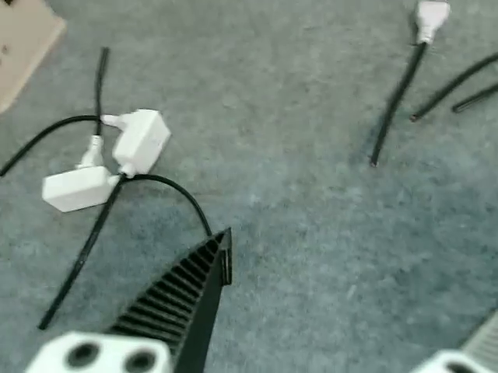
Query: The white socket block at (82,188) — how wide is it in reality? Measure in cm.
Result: 3.1 centimetres.
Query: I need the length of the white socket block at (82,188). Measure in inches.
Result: 2.2 inches.
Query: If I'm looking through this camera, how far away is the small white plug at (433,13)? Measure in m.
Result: 0.279 metres.
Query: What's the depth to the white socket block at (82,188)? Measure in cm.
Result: 26.2 centimetres.
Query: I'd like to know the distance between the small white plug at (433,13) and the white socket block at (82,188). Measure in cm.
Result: 30.4 centimetres.
